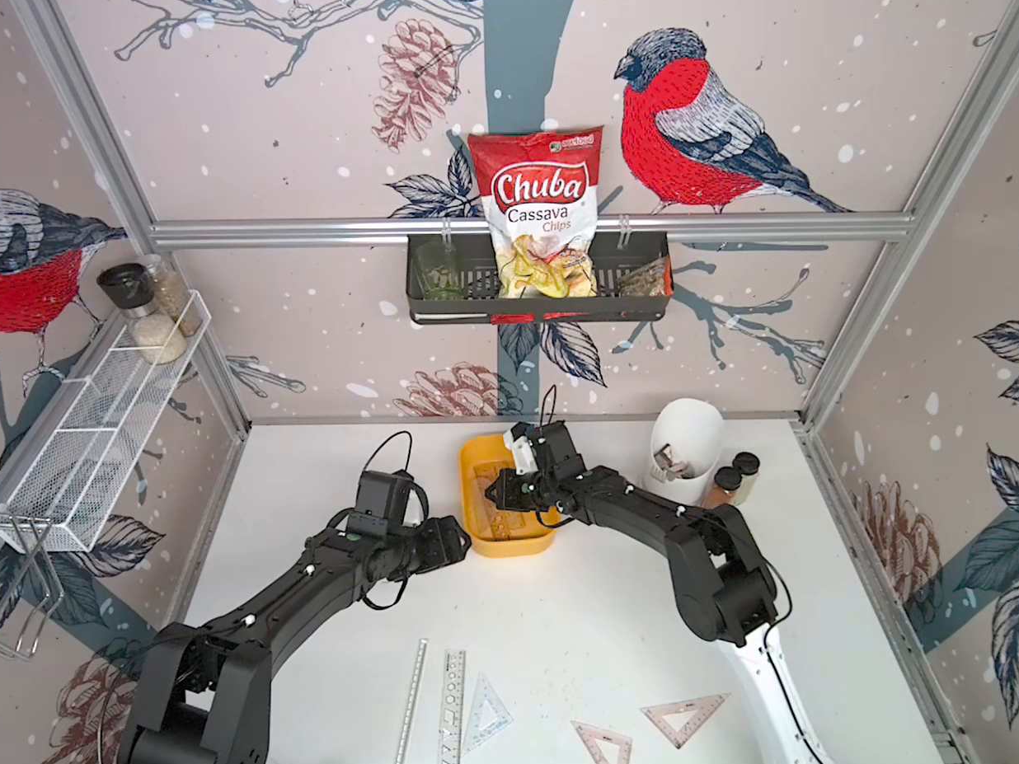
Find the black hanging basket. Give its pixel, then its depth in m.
(451, 275), 0.917 m
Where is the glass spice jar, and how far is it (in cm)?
(170, 286), 86.1 cm
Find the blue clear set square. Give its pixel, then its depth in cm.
(483, 693), 87.6 cm
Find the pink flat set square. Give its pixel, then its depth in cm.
(702, 707), 85.8 cm
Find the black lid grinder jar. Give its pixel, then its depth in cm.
(130, 287), 78.4 cm
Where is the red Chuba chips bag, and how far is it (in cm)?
(538, 188), 81.7 cm
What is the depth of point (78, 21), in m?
0.753
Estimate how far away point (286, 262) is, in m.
1.024
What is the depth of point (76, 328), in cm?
82.2
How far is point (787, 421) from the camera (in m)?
1.237
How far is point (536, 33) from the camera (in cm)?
78.1
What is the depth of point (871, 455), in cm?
109.9
